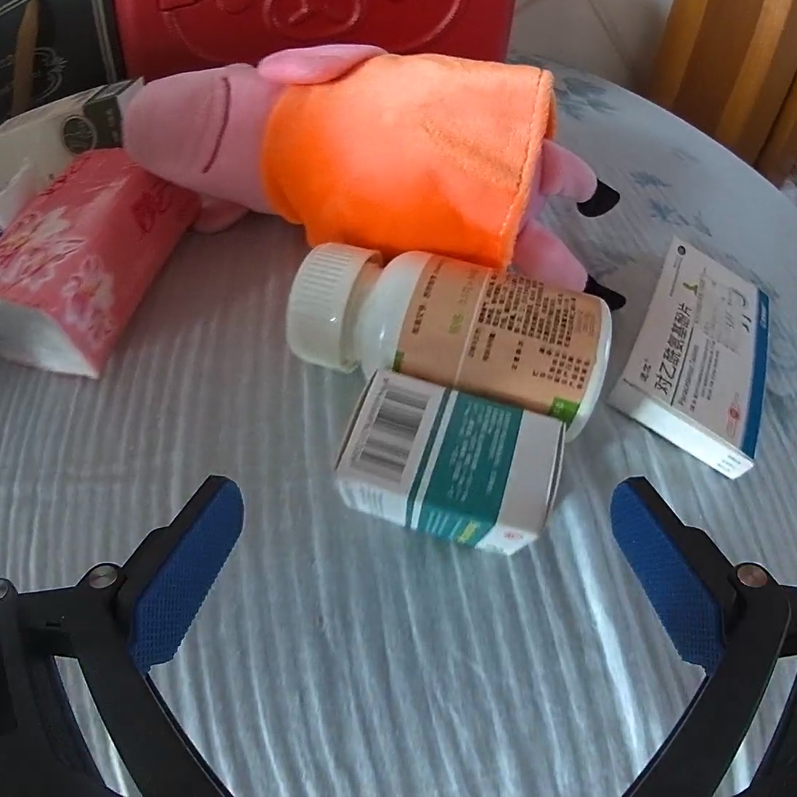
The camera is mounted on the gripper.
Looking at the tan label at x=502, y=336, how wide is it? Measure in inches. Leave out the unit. 1.5
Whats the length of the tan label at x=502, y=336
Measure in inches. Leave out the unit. 2.2
